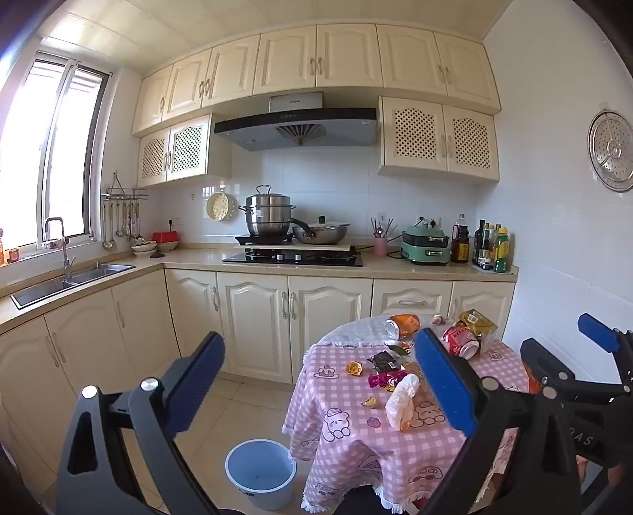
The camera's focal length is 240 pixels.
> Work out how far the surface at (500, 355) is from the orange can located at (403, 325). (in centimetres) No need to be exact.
30
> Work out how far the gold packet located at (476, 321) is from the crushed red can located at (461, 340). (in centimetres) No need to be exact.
8
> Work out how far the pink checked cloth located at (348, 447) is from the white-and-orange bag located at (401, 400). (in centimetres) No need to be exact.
13
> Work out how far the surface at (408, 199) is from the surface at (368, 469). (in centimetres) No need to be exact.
154
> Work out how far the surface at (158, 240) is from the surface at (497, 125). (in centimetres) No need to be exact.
255
